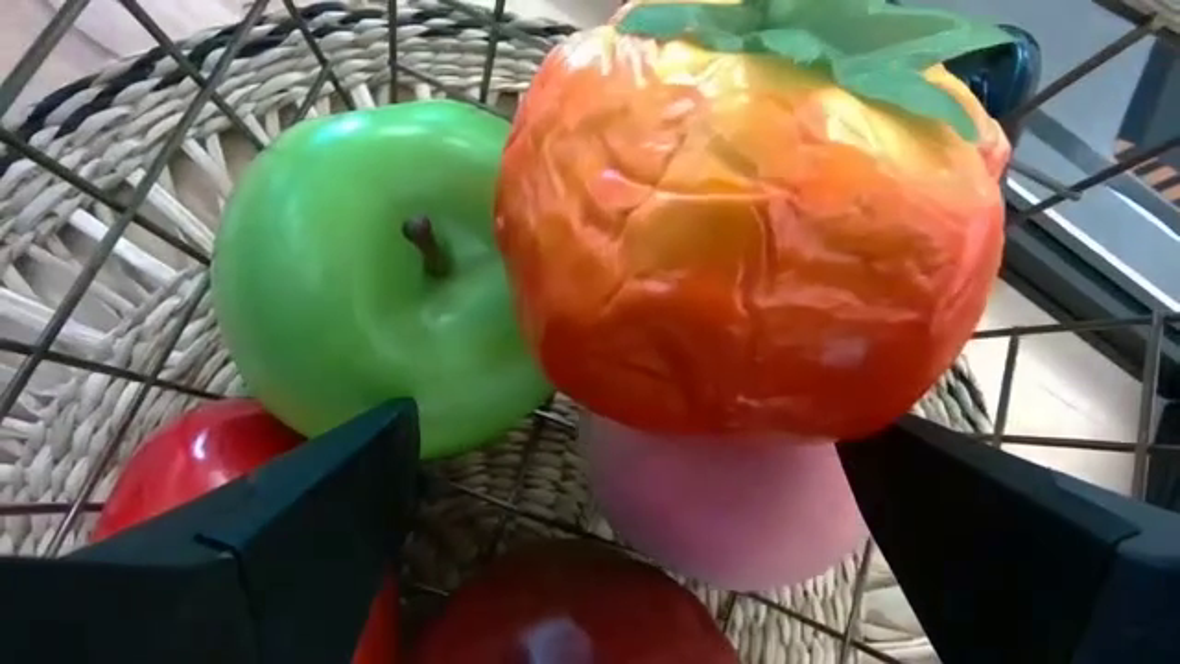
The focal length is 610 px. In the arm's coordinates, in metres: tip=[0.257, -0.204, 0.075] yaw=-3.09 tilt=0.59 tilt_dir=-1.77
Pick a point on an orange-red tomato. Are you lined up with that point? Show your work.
Orange-red tomato: pixel (756, 240)
Going straight down, the gripper lands at: (647, 433)
Error right in the picture ≈ 0.001 m
Error up in the picture ≈ 0.020 m
Picture right, in the arm's axes = (cos(yaw), sin(yaw)) = (cos(-3.09), sin(-3.09)) = (-0.999, -0.052)
Picture up, in the arm's axes = (-sin(yaw), cos(yaw)) = (0.052, -0.999)
Move = error right × picture right + error up × picture up = 0.001 × (-0.999, -0.052) + 0.020 × (0.052, -0.999) = (0.000, -0.020) m
Target = tip + move = (0.257, -0.204) + (0.000, -0.020) = (0.257, -0.224) m
Distance to move = √(0.000² + (-0.020)²) = 0.02000 m
Lined up (within 0.02 m)? 0.02000 ≥ 0.02, so no
